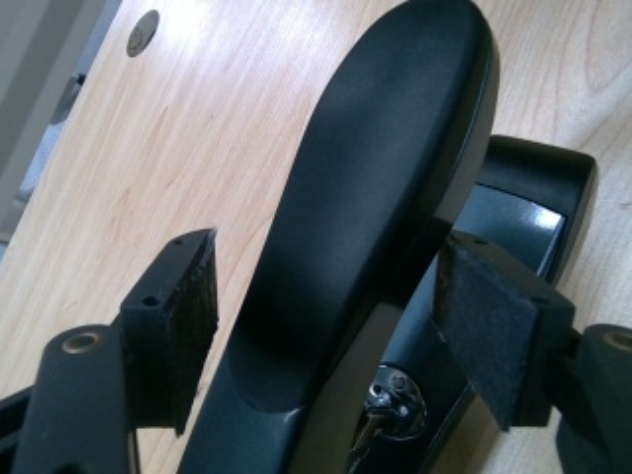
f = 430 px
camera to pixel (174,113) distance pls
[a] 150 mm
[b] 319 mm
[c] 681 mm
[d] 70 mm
b
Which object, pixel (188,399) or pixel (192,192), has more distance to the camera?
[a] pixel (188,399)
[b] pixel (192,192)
b
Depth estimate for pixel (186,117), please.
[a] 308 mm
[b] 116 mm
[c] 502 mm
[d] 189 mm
a
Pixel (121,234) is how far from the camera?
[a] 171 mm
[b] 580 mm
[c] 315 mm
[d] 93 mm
c
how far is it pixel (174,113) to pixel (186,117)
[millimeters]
18 mm.
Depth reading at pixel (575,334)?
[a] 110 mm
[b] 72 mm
b
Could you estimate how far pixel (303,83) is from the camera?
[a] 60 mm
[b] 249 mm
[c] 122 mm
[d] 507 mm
b
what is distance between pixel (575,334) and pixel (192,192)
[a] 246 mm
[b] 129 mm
a
